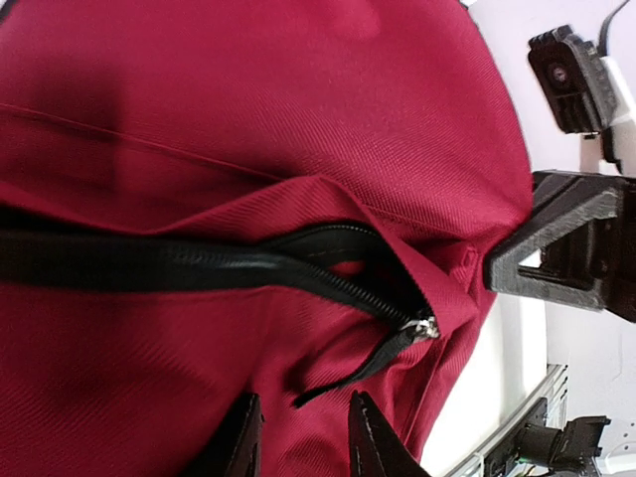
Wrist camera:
> Say the depth of point (529, 273). I need it in mm.
135
> Along the viewing direction, how far away is point (544, 385)? I need it in mm.
463
> Need to know how much deeper point (500, 66) is than point (351, 204). I need it in mm.
425
> what's the real distance point (529, 273) to point (472, 180)
I need it in mm.
55
> From this vantage point, how far off is point (317, 366)? I need it in mm.
108
> Range to point (427, 209)? I need it in mm.
120
> what is distance of point (472, 180) to the camera
I need it in mm.
126
